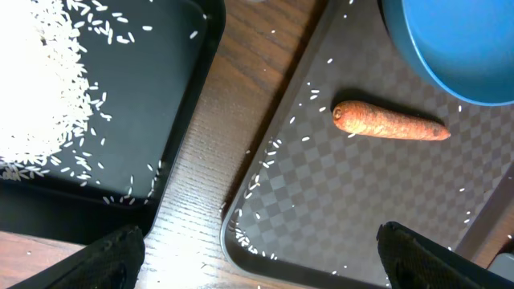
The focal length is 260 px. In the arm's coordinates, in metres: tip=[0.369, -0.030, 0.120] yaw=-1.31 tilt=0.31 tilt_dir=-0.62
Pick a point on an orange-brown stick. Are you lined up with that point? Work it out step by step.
Orange-brown stick: at (392, 123)
Going straight down, the gripper lands at: (220, 146)
Gap right in the picture ≈ 0.138 m
Gap up in the picture ≈ 0.020 m
Picture right, in the arm's axes = (cos(yaw), sin(yaw)) = (cos(-1.31), sin(-1.31)) = (0.258, -0.966)
Picture up, in the arm's axes = (-sin(yaw), cos(yaw)) = (0.966, 0.258)
Move = gap right × picture right + gap up × picture up = 0.138 × (0.258, -0.966) + 0.020 × (0.966, 0.258) = (0.055, -0.128) m
Goal = tip + move = (0.369, -0.030) + (0.055, -0.128) = (0.424, -0.158) m
Length of the move = √(0.055² + (-0.128)²) = 0.139 m
Lined up (within 0.02 m)? 0.139 ≥ 0.02, so no
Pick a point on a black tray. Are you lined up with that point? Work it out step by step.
Black tray: at (173, 95)
Going straight down, the gripper lands at: (220, 146)
Gap right in the picture ≈ -0.033 m
Gap up in the picture ≈ 0.042 m
Picture right, in the arm's axes = (cos(yaw), sin(yaw)) = (cos(-1.31), sin(-1.31)) = (0.258, -0.966)
Picture up, in the arm's axes = (-sin(yaw), cos(yaw)) = (0.966, 0.258)
Move = gap right × picture right + gap up × picture up = -0.033 × (0.258, -0.966) + 0.042 × (0.966, 0.258) = (0.032, 0.043) m
Goal = tip + move = (0.369, -0.030) + (0.032, 0.043) = (0.401, 0.013) m
Length of the move = √(0.032² + 0.043²) = 0.054 m
Lined up (within 0.02 m)? 0.054 ≥ 0.02, so no
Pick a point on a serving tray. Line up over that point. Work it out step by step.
Serving tray: at (362, 200)
Going straight down, the gripper lands at: (220, 146)
Gap right in the picture ≈ 0.139 m
Gap up in the picture ≈ -0.062 m
Picture right, in the arm's axes = (cos(yaw), sin(yaw)) = (cos(-1.31), sin(-1.31)) = (0.258, -0.966)
Picture up, in the arm's axes = (-sin(yaw), cos(yaw)) = (0.966, 0.258)
Move = gap right × picture right + gap up × picture up = 0.139 × (0.258, -0.966) + (-0.062) × (0.966, 0.258) = (-0.024, -0.150) m
Goal = tip + move = (0.369, -0.030) + (-0.024, -0.150) = (0.345, -0.180) m
Length of the move = √((-0.024)² + (-0.150)²) = 0.152 m
Lined up already (within 0.02 m)? 0.152 ≥ 0.02, so no
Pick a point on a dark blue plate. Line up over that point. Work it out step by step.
Dark blue plate: at (458, 40)
Going straight down, the gripper lands at: (220, 146)
Gap right in the picture ≈ 0.211 m
Gap up in the picture ≈ 0.090 m
Picture right, in the arm's axes = (cos(yaw), sin(yaw)) = (cos(-1.31), sin(-1.31)) = (0.258, -0.966)
Picture up, in the arm's axes = (-sin(yaw), cos(yaw)) = (0.966, 0.258)
Move = gap right × picture right + gap up × picture up = 0.211 × (0.258, -0.966) + 0.090 × (0.966, 0.258) = (0.141, -0.181) m
Goal = tip + move = (0.369, -0.030) + (0.141, -0.181) = (0.510, -0.211) m
Length of the move = √(0.141² + (-0.181)²) = 0.229 m
Lined up already (within 0.02 m)? 0.229 ≥ 0.02, so no
